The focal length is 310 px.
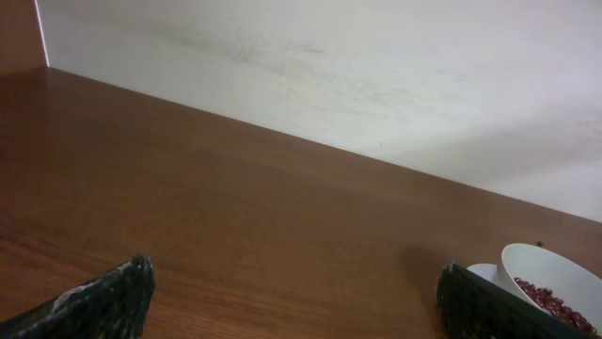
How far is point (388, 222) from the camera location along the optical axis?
1.455 feet

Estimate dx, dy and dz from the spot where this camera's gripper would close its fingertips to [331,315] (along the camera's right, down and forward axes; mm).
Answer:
(29, 103, 191)

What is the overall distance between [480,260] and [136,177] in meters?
0.471

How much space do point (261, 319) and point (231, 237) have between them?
0.102m

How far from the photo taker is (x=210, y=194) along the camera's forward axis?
39.5cm

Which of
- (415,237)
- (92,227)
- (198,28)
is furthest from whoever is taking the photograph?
(198,28)

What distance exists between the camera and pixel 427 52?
0.538 metres

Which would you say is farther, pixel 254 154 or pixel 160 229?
pixel 254 154

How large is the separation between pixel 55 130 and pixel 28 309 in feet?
0.988

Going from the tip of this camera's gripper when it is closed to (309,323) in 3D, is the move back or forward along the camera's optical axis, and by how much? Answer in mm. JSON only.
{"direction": "forward", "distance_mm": 179}

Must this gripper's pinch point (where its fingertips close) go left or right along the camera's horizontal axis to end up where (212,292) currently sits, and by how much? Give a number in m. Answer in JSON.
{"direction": "left", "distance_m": 0.080}

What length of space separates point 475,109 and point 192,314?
577 mm

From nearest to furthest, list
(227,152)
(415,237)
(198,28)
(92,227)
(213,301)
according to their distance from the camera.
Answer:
1. (213,301)
2. (92,227)
3. (415,237)
4. (227,152)
5. (198,28)

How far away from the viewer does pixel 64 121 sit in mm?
457

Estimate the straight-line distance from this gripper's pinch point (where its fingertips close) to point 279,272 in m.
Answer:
0.232

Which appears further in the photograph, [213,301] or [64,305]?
[213,301]

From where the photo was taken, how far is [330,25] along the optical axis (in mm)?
536

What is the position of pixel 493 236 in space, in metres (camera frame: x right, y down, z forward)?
(0.304, 0.106, 0.482)

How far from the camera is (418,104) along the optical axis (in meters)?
0.581

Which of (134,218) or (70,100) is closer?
(134,218)

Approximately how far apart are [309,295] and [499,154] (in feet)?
1.702

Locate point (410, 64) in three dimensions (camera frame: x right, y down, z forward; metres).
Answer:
(0.196, -0.191, 0.550)

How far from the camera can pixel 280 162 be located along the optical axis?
0.518m

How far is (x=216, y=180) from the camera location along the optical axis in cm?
42.5

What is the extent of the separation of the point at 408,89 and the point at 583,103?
311mm

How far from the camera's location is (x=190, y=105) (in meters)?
0.632

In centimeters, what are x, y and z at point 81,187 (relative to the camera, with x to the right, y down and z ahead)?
(-25.2, 2.0, 34.6)
